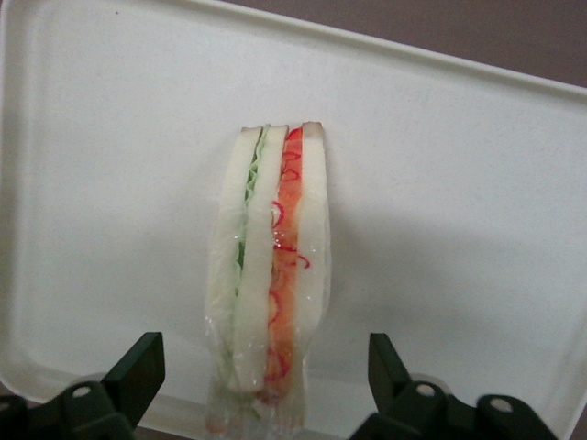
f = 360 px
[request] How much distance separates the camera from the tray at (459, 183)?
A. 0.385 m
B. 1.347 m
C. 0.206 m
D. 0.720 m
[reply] C.
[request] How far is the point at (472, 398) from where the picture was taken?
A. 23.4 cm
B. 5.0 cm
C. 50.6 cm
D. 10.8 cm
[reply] A.
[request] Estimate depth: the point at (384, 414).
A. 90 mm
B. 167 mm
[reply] A.
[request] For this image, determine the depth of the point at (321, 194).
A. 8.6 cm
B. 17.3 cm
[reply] B.
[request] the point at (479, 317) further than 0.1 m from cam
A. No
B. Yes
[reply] B.
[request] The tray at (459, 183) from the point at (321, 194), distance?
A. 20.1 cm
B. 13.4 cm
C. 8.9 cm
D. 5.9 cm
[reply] C.
